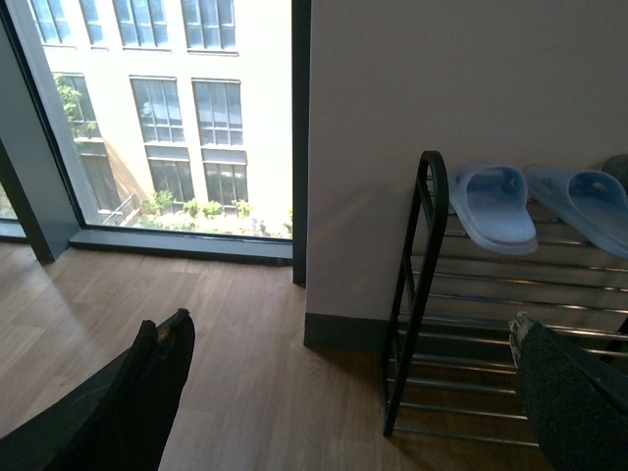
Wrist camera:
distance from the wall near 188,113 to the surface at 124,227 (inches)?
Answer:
19.2 inches
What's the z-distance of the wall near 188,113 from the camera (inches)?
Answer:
41.3 inches
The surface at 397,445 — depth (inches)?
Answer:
28.7 inches
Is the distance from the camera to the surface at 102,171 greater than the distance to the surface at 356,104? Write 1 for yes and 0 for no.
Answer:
1
